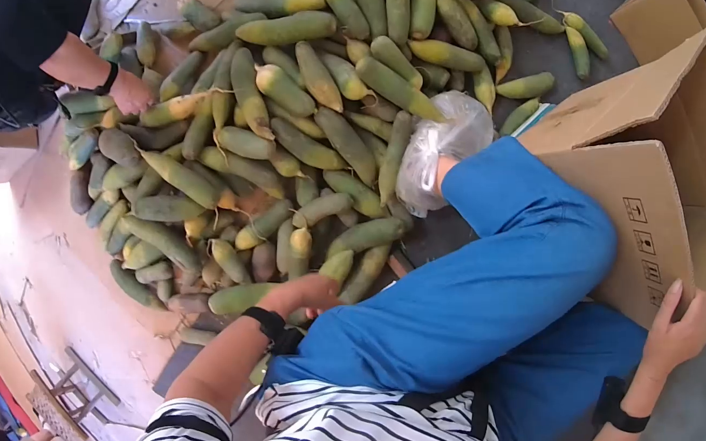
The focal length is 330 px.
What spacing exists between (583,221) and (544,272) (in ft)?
0.235

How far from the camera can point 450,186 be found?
0.518 meters

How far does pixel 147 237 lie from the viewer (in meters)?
0.665

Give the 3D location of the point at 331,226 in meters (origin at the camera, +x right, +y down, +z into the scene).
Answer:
(-0.050, 0.014, 0.766)

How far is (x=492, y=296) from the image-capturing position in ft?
1.049

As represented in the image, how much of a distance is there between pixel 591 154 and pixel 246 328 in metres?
0.468

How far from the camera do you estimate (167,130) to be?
2.209 ft

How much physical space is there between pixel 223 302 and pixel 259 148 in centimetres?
34.9

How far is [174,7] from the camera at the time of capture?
0.701 meters

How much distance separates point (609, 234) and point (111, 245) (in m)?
1.045

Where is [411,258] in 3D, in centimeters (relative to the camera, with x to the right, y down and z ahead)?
(13.7, 9.1, 77.6)

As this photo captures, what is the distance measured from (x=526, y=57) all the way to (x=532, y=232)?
632 mm

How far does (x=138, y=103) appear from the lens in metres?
0.564

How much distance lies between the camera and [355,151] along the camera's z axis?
673 millimetres

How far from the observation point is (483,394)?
36.2 centimetres

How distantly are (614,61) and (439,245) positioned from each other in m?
0.818

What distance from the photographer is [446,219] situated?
746mm

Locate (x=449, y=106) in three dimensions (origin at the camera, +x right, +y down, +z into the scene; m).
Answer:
(0.203, -0.238, 0.648)
